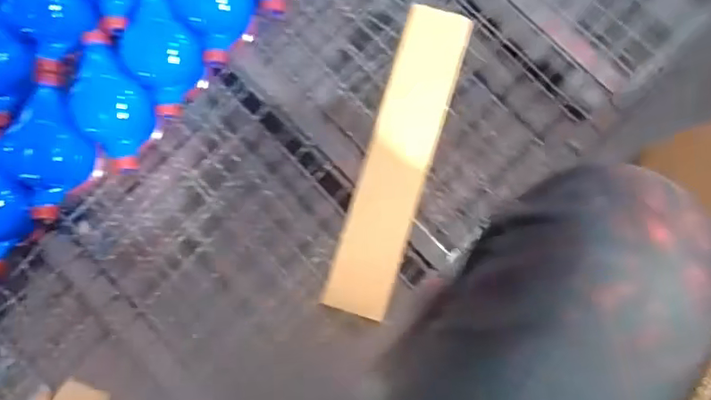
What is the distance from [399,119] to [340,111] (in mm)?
75

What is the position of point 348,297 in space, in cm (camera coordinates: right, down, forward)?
(-0.7, 11.2, 61.0)

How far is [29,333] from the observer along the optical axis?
0.644 metres

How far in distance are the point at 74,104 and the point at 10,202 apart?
4.83 inches

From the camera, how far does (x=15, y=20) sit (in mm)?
605

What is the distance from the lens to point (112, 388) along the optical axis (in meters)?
0.636

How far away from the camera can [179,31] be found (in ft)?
1.969

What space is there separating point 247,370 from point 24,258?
29.5cm

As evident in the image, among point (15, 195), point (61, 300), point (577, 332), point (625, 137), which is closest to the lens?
point (577, 332)

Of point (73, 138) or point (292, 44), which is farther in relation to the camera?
point (292, 44)

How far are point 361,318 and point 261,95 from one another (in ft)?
0.965

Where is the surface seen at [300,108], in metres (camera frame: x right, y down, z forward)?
(-0.066, -0.111, 0.653)

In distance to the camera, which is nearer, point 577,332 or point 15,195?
point 577,332

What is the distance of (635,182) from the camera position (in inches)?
10.61

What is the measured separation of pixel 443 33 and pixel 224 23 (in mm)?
250

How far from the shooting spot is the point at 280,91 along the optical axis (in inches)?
25.91

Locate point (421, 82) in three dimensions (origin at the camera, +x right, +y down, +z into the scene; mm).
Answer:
(77, -137, 623)

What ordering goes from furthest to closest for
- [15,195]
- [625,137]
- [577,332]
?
[625,137] → [15,195] → [577,332]

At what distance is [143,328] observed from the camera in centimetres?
63.9

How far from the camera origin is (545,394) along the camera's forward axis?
0.854ft

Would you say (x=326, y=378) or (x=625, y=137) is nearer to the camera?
(x=326, y=378)

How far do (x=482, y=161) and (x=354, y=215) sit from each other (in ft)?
0.710

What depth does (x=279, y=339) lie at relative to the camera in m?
0.619
